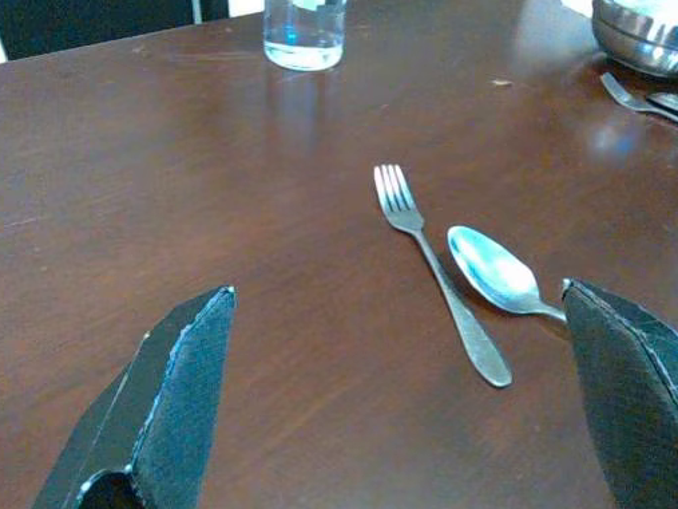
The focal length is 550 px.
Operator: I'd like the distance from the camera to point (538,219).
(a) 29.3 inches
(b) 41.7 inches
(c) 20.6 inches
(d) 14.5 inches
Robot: (d)
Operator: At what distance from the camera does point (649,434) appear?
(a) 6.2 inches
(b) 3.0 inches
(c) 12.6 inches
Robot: (b)
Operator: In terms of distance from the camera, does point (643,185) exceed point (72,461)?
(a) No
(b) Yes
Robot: (b)
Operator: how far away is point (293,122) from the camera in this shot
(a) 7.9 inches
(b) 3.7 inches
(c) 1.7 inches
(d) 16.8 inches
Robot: (d)
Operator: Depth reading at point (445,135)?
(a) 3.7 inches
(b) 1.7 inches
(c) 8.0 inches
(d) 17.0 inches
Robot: (d)
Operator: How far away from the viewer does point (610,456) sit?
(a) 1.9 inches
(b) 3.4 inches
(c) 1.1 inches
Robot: (b)
